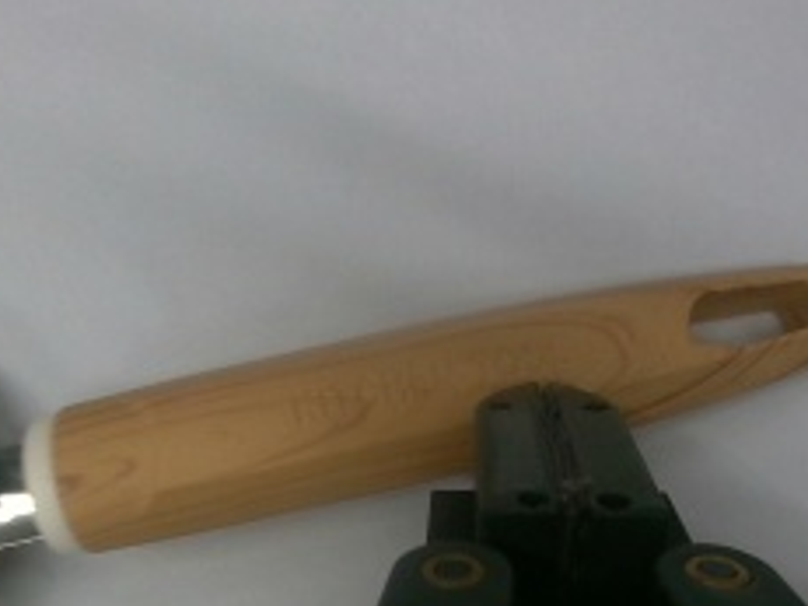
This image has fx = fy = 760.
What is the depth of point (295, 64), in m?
0.174
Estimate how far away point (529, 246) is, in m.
0.174
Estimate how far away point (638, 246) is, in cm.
17.6
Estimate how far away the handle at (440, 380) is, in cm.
14.9
